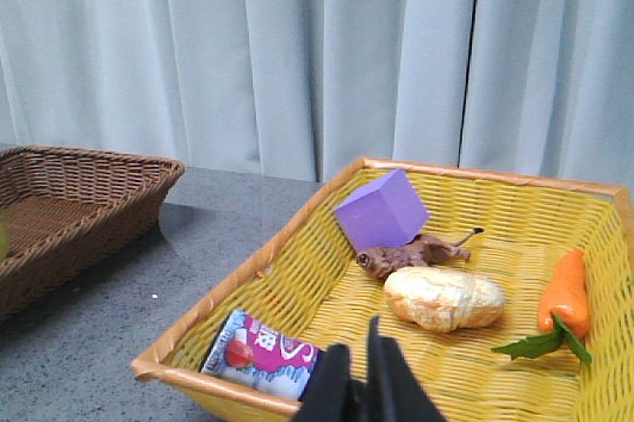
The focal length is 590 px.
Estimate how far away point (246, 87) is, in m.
0.80
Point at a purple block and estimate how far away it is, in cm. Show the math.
Position in the image: (384, 212)
Edges: (348, 235), (417, 195)
Size in the image = √((417 − 348)² + (235 − 195)²) = 80 px
Physical size ≈ 7.9 cm
Depth = focal length × physical size / size in the image = 590 × 7.9 / 80 = 58.3 cm
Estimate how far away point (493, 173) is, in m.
0.63
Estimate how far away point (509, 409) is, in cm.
39.9
